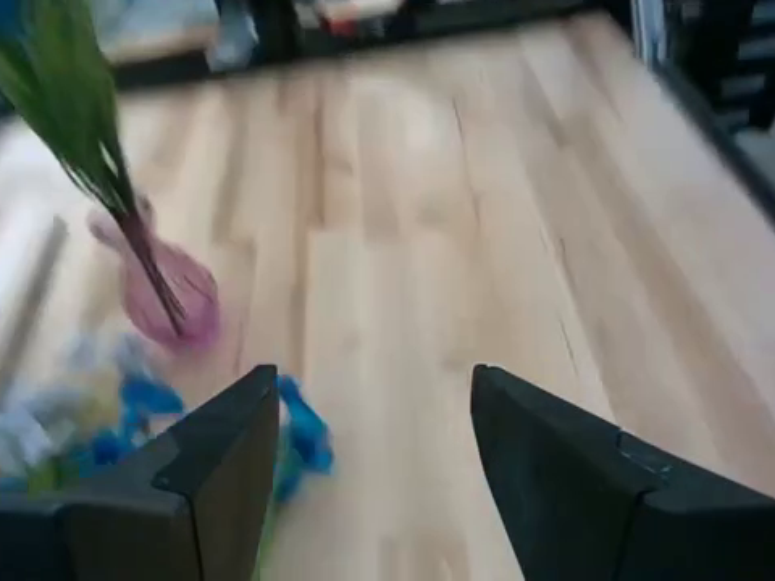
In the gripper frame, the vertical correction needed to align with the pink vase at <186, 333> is 8.9 centimetres down.
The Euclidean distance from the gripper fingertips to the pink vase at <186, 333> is 26.5 centimetres.
